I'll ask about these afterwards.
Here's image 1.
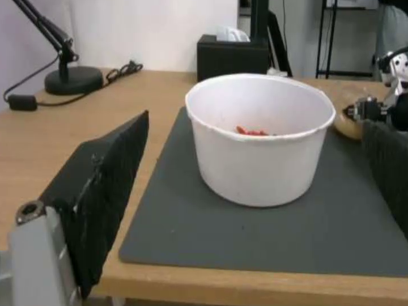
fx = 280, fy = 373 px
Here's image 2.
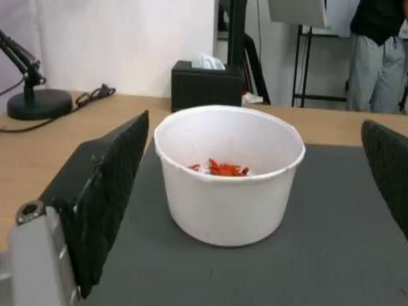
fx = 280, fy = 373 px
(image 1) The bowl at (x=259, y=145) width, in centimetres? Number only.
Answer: 18
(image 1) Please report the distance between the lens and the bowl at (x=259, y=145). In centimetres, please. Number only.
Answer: 33
